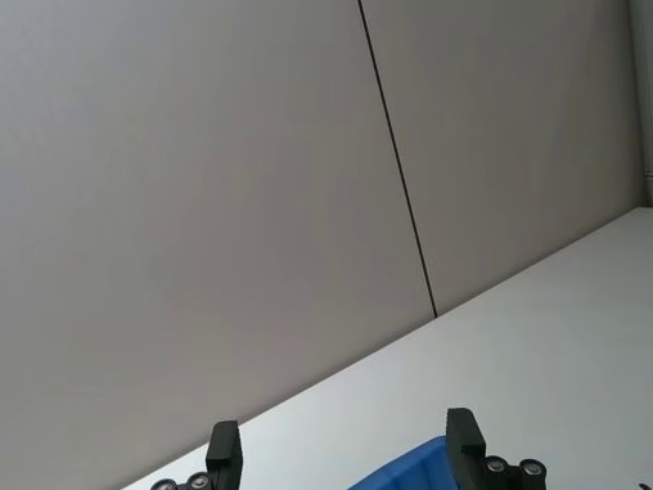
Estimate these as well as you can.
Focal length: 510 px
The surface at x=436, y=255 sits 658 mm from the camera.
The distance between the camera and the surface at x=577, y=158 comes out to 747 mm.
The photo places the surface at x=566, y=235 at a depth of 762 mm.
From the look of it, the surface at x=597, y=19 is 721 mm from the camera.
The camera is separated from the surface at x=94, y=440 by 485 mm.
The surface at x=253, y=39 has a depth from the camera of 516 mm.
